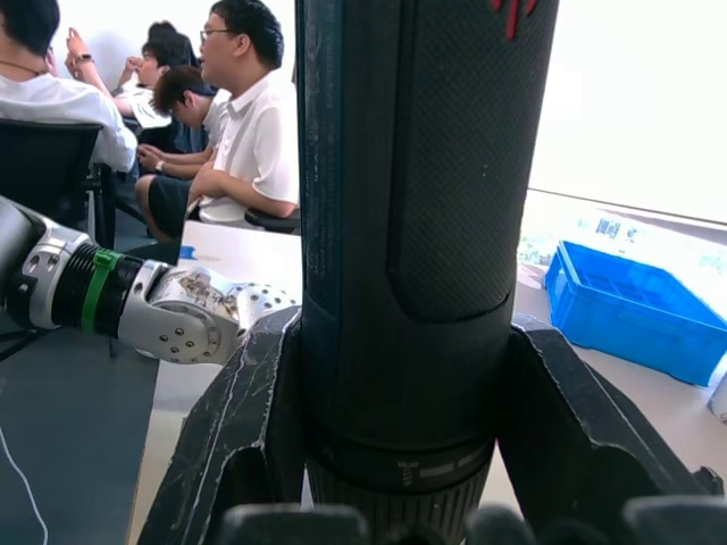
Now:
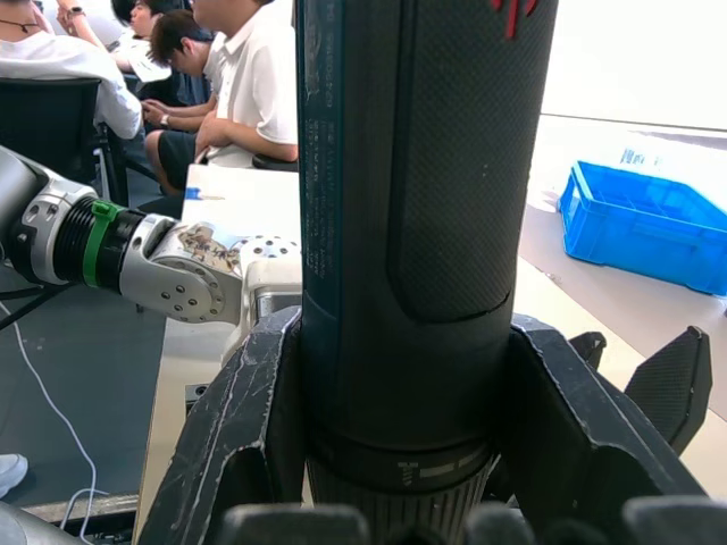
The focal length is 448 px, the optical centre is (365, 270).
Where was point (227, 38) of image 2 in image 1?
[233, 96]
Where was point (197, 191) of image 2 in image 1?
[191, 250]
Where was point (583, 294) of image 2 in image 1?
hidden
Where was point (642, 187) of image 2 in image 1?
[623, 270]
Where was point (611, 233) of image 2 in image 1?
[597, 317]
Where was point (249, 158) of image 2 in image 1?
[241, 211]
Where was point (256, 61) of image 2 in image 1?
[260, 121]
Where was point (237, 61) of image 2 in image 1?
[241, 119]
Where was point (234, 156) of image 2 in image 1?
[227, 207]
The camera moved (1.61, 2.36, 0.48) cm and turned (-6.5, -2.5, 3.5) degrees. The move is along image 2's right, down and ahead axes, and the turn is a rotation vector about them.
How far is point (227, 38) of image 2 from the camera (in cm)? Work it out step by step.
Same point in image 1: (233, 96)
Lens distortion: small
With the camera's turn undone = (233, 96) rotated by (6.5, 2.5, -3.5) degrees = (235, 46)
Disparity in x = 235 - 227 = 8 px, too small to triangulate
Estimated depth ≈ 119.5 cm
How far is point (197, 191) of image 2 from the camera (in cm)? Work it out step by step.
Same point in image 1: (191, 250)
Lens distortion: small
With the camera's turn undone = (191, 250) rotated by (6.5, 2.5, -3.5) degrees = (209, 209)
Disparity in y = 209 - 191 = 18 px
Pixels from centre = 209 - 270 = -61 px
Depth = (focal length * move down - pixels from centre * move ahead) / disparity = (448 * 2.36 - (-61) * 0.48) / 18 = (1057.28 - (-29.28)) / 18 = 1086.56 / 18 = 60.4 cm
